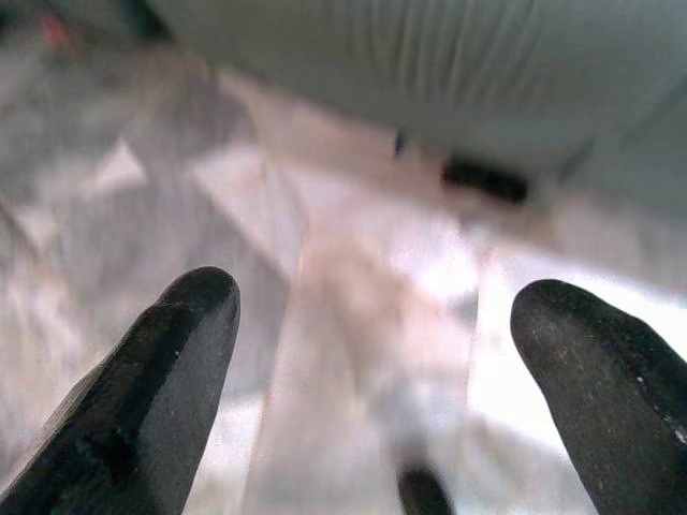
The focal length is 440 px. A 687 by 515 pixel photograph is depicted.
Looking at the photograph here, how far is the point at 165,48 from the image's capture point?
89.8cm

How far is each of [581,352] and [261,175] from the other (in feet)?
2.72

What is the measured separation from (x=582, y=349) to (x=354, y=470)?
0.67m

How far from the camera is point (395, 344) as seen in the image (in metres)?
0.72

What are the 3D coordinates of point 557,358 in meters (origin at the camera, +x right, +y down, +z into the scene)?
(0.043, 0.022, 0.090)

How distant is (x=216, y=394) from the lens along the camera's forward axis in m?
0.09

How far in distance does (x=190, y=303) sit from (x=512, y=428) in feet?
2.26

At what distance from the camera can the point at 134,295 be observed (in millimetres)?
825

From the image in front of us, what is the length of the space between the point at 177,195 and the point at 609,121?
2.427 feet

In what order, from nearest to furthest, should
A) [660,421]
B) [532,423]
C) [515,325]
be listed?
[660,421]
[515,325]
[532,423]

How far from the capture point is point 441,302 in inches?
29.07

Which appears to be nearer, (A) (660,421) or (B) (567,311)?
(A) (660,421)

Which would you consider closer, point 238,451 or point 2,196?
point 238,451

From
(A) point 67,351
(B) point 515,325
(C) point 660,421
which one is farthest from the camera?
(A) point 67,351

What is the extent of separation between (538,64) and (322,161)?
510mm

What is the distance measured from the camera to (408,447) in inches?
26.31

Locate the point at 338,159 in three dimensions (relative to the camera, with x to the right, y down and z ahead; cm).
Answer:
(-1.9, -18.7, 85.8)

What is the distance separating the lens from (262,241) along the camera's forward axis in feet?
2.69

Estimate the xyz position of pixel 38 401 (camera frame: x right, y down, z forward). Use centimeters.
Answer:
(-56.9, 27.0, 79.6)

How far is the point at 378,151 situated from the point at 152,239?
18.58 inches

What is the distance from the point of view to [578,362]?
8.2 cm

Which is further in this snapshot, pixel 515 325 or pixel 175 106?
pixel 175 106

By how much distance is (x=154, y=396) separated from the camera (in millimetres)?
61
